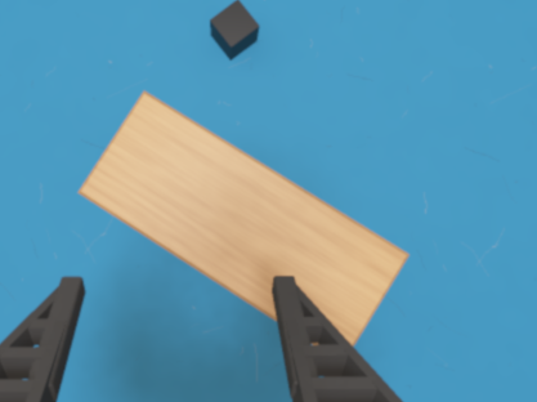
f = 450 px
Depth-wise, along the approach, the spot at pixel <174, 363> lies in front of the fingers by 5.9 cm.
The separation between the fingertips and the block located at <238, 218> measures 5.6 cm.
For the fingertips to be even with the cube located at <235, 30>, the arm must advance 16.5 cm.
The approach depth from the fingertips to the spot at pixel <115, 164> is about 6.6 cm.
